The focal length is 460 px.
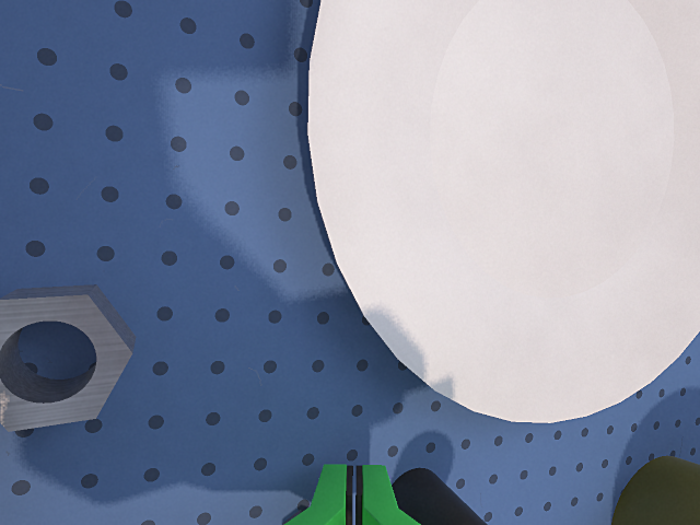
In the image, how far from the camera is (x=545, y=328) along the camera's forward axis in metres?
0.18

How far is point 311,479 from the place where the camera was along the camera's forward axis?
16.0 cm

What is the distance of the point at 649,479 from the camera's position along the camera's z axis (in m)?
0.22

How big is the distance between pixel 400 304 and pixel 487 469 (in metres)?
0.09

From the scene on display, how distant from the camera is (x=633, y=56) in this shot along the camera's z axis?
0.19 m

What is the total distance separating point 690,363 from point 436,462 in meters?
0.15

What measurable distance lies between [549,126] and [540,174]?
0.062 feet

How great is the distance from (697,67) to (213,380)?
9.32 inches

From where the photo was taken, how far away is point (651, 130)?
0.20 metres

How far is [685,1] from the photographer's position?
191 mm

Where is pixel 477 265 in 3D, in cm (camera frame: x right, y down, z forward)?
(4.8, 0.1, 17.2)

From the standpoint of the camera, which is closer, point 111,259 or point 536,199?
point 111,259

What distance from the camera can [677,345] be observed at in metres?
0.20

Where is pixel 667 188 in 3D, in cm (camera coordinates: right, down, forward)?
(14.4, -3.4, 20.8)

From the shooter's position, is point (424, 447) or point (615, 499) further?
point (615, 499)

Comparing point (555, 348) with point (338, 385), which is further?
point (555, 348)

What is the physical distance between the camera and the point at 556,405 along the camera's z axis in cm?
18.1

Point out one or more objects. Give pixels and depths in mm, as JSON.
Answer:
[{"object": "plate", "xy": [514, 190], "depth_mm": 175}, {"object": "nut", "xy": [68, 395], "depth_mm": 116}]
